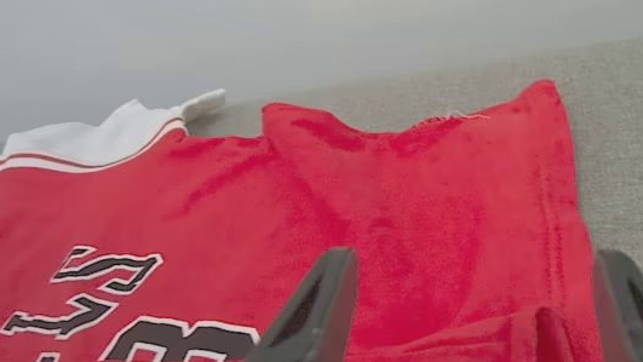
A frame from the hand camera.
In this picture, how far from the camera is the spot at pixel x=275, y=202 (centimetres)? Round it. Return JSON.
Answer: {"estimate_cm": 33}
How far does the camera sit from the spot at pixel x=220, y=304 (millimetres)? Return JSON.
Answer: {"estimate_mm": 289}
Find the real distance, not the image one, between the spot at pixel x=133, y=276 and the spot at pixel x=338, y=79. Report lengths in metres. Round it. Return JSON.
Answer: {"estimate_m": 0.37}
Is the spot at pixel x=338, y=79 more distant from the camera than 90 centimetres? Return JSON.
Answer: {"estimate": false}
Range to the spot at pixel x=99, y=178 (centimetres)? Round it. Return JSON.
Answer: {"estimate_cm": 42}
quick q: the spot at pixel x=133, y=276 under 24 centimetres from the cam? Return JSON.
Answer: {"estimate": false}
